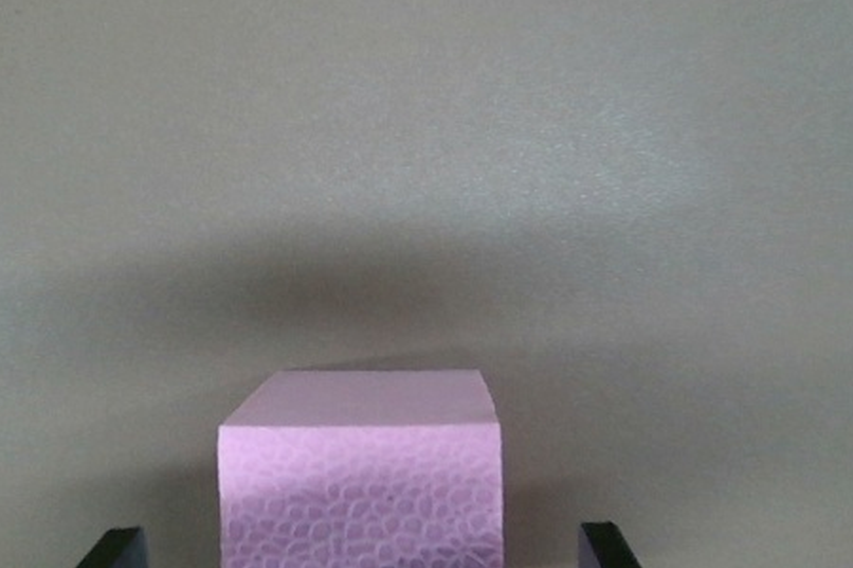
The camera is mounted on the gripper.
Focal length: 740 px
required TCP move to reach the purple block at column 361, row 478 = 0.0cm left, then 1.8cm up, then 1.1cm back
